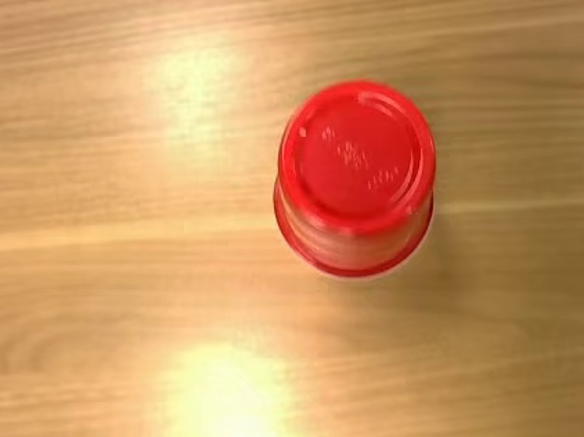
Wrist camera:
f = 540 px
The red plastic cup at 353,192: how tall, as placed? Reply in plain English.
It stands 11.2 cm high.
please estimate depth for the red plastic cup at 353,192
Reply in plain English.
Somewhere near 21.4 cm.
